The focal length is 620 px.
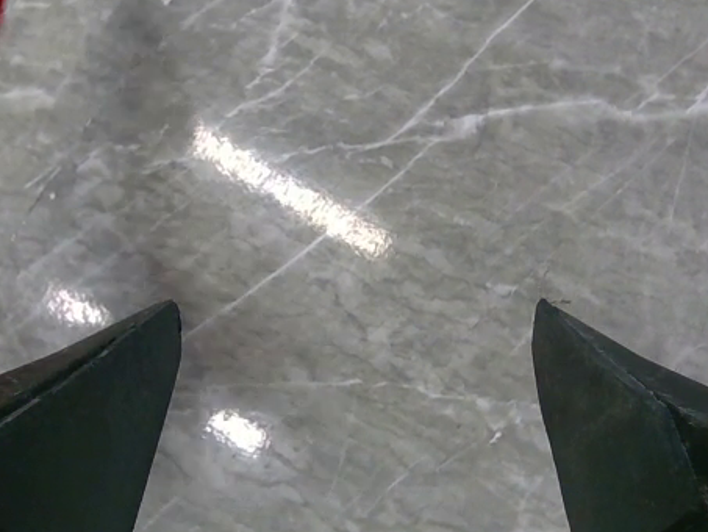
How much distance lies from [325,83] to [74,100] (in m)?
0.182

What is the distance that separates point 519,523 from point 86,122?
37.6cm

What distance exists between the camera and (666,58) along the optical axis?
35.8cm

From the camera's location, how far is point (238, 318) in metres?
0.385

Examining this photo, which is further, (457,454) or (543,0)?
(543,0)

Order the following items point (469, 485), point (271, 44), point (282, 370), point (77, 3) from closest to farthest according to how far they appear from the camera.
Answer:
point (469, 485)
point (282, 370)
point (271, 44)
point (77, 3)

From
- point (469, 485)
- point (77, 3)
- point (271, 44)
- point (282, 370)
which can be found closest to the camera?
point (469, 485)

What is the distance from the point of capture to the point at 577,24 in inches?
14.63

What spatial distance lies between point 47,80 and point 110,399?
401mm

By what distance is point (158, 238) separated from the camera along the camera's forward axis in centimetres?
40.3

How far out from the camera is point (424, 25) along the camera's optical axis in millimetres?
391

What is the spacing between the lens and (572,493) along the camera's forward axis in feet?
0.404

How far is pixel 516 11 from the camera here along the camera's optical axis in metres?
0.380

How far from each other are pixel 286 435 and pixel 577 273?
194 mm

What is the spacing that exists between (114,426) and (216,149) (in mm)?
312

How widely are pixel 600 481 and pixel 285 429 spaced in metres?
0.283

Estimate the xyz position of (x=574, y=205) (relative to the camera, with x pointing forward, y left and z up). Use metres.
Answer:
(0.356, -0.130, 0.035)

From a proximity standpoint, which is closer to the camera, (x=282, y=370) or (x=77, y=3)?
(x=282, y=370)

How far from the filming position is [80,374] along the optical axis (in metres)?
0.103

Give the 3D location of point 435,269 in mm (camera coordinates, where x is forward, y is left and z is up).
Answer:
(366, -49, -2)

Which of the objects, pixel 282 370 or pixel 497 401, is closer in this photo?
pixel 497 401

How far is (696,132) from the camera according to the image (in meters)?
0.348

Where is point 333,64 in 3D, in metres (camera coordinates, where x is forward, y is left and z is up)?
(0.399, 0.013, 0.132)
